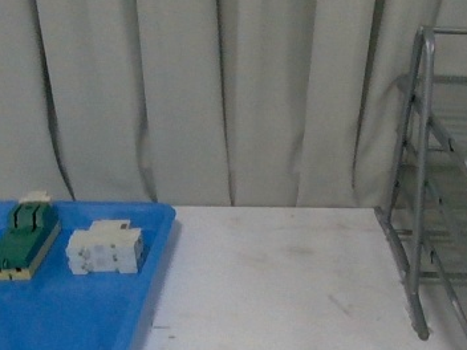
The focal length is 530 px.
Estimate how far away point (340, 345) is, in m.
0.506
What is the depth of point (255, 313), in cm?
54.7
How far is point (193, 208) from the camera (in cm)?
75.1
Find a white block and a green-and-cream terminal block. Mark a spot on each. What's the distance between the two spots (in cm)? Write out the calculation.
White block: pixel (104, 251), depth ≈ 58.5 cm
Green-and-cream terminal block: pixel (23, 245), depth ≈ 59.3 cm
Offset in the image plane ≈ 9.4 cm
Depth offset = 59.3 - 58.5 = 0.8 cm
Straight-line distance = sqrt(offset in the image plane^2 + depth offset^2) = sqrt(9.4^2 + 0.8^2) = 9.4 cm
